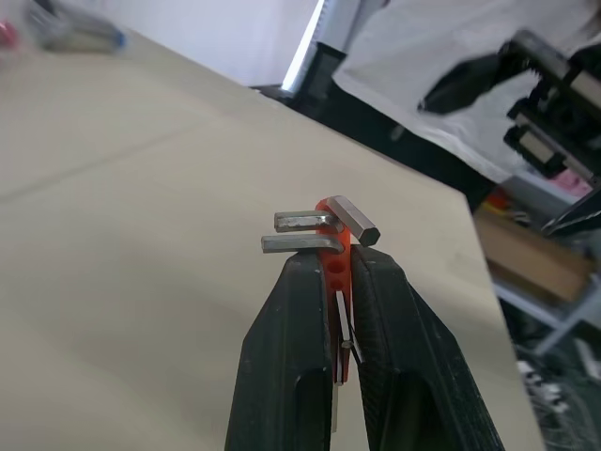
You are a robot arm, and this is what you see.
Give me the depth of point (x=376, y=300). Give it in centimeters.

The camera is 7.1 cm from point (x=376, y=300).

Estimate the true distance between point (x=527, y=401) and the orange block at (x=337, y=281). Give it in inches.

Approximately 10.9 in.

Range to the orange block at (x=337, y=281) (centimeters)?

I'd say 9.2 cm.

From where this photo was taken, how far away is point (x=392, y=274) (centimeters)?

I'd say 7.7 cm.

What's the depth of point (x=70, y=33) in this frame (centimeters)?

Around 45.4 cm.

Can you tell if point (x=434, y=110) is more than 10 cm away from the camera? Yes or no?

yes

